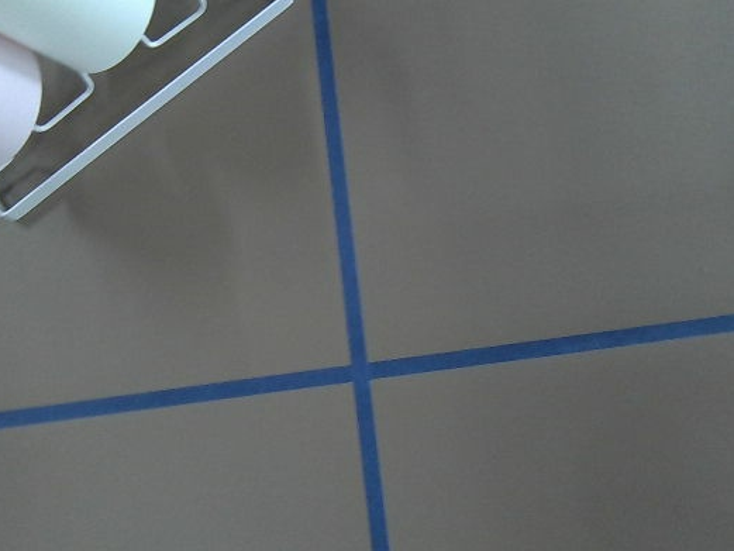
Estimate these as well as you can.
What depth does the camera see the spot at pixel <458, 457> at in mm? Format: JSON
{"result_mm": 379}

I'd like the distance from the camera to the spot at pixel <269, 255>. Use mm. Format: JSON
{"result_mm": 397}

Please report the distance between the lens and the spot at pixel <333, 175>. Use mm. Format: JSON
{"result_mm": 402}

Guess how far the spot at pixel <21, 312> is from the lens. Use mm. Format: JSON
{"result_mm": 395}

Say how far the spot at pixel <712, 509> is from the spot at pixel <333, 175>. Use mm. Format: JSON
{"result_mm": 288}

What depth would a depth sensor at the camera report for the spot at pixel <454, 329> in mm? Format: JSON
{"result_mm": 389}

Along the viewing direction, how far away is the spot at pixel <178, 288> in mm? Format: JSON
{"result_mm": 395}

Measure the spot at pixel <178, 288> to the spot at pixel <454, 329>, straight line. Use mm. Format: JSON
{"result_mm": 168}

